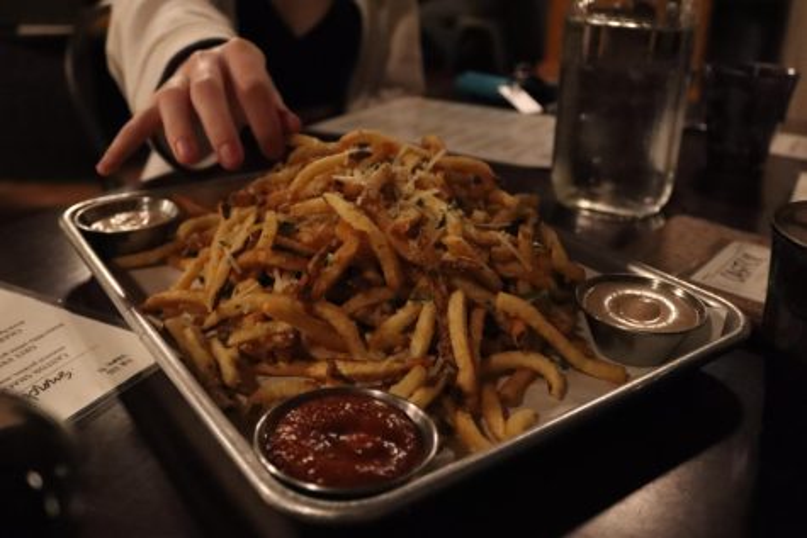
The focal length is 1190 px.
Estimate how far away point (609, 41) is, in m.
0.669
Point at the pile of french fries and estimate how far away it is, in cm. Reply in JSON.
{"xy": [378, 287], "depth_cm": 54.6}
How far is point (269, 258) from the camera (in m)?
0.552
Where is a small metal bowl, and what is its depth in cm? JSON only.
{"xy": [342, 440], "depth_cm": 44.1}
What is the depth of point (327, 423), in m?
0.448
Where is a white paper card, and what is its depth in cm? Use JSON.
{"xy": [457, 129], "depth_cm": 90.4}
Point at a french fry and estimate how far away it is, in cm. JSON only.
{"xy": [559, 340], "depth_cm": 52.1}
